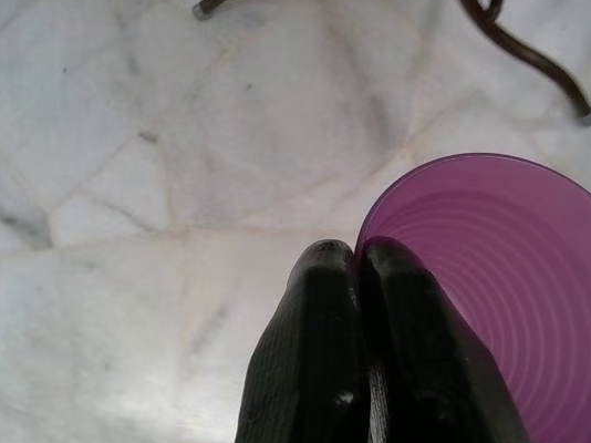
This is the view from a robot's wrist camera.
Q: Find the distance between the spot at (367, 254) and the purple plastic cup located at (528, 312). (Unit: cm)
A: 6.7 cm
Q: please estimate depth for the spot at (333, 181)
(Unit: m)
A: 0.693 m
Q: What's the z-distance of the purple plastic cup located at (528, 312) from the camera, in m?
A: 0.124 m
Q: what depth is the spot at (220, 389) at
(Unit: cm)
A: 66.1 cm
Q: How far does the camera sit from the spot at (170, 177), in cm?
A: 72.4 cm
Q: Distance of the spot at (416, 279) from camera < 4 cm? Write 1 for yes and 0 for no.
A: 0
